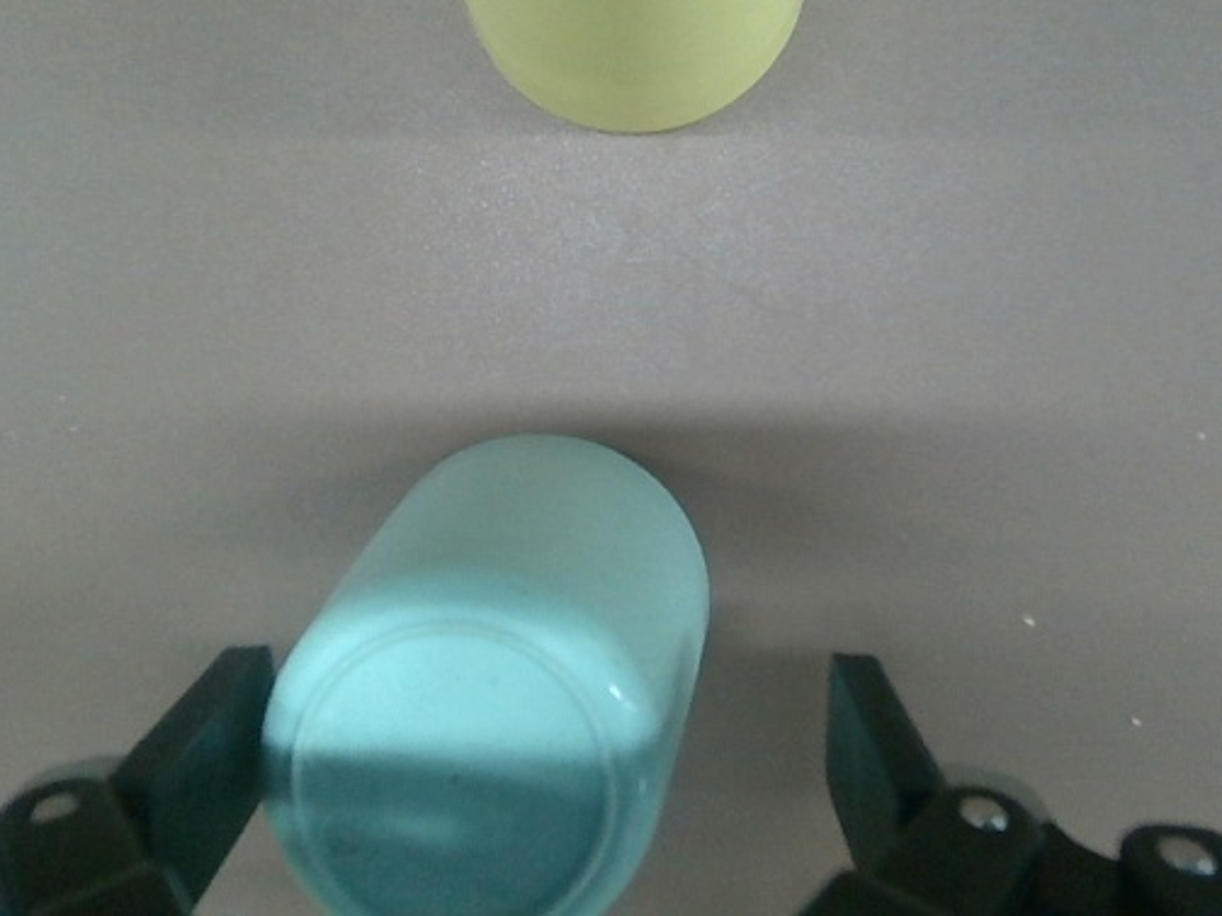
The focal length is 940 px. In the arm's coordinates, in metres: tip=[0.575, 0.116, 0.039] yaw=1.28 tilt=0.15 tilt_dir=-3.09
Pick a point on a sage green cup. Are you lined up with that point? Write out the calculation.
Sage green cup: at (487, 669)
Going straight down, the gripper lands at: (561, 678)
Offset right in the image ≈ -0.004 m
Offset up in the image ≈ 0.018 m
Image right, in the arm's axes = (cos(yaw), sin(yaw)) = (cos(1.28), sin(1.28)) = (0.287, 0.958)
Image up, in the arm's axes = (-sin(yaw), cos(yaw)) = (-0.958, 0.287)
Move = offset right × image right + offset up × image up = -0.004 × (0.287, 0.958) + 0.018 × (-0.958, 0.287) = (-0.018, 0.001) m
Target = tip + move = (0.575, 0.116) + (-0.018, 0.001) = (0.557, 0.117) m
Length of the move = √((-0.018)² + 0.001²) = 0.018 m
Lined up (within 0.02 m)? 0.018 < 0.02, so yes
